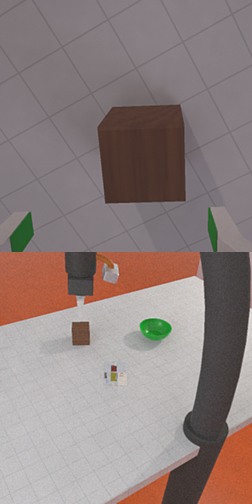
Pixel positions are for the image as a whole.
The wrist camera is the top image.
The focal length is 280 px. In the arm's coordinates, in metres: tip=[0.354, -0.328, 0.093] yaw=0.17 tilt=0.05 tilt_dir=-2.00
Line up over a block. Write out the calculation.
Block: at (143, 154)
Where the gripper would land: (134, 163)
Gap right in the image ≈ 0.005 m
Gap up in the image ≈ 0.004 m
Image right, in the arm's axes = (cos(yaw), sin(yaw)) = (cos(0.17), sin(0.17)) = (0.986, 0.169)
Image up, in the arm's axes = (-sin(yaw), cos(yaw)) = (-0.169, 0.986)
Move = gap right × image right + gap up × image up = 0.005 × (0.986, 0.169) + 0.004 × (-0.169, 0.986) = (0.004, 0.005) m
New position = tip + move = (0.354, -0.328) + (0.004, 0.005) = (0.358, -0.323) m
Distance to move = √(0.004² + 0.005²) = 0.006 m
Lined up already (within 0.02 m)? 0.006 < 0.02, so yes
